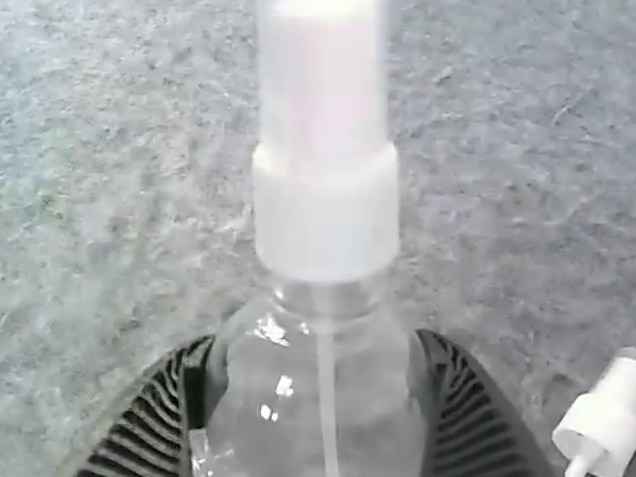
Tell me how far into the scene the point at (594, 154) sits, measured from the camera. 0.291 m.
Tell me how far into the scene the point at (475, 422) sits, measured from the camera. 0.100 m.
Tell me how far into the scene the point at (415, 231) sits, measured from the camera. 0.271 m.
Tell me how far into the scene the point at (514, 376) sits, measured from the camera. 0.230 m.
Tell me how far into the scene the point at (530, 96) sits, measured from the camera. 0.314 m.
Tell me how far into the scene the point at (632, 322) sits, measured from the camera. 0.240 m.
